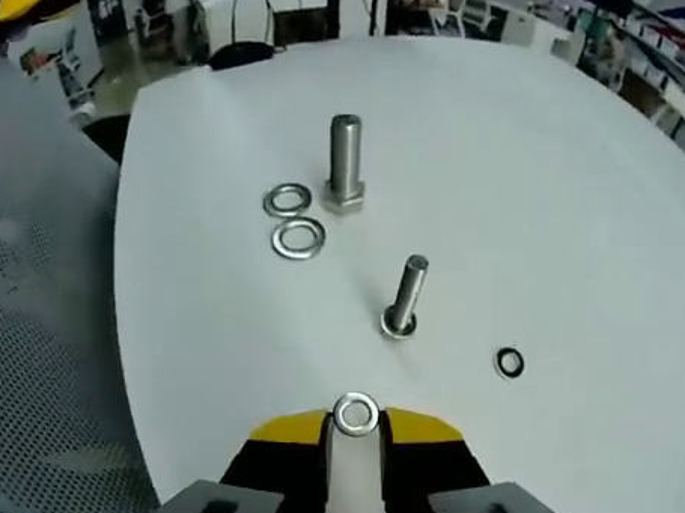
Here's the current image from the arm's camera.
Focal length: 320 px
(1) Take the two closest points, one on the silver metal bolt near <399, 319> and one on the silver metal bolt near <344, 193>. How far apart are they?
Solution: approximately 8 centimetres
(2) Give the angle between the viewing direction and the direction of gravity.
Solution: approximately 37 deg
